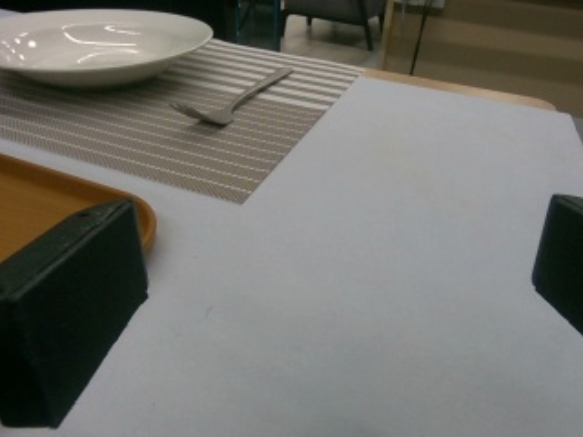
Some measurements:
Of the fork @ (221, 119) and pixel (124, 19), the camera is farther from pixel (124, 19).
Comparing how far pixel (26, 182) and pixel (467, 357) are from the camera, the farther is pixel (26, 182).
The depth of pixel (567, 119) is 35 cm.
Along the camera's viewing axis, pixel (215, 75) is 40 cm out.
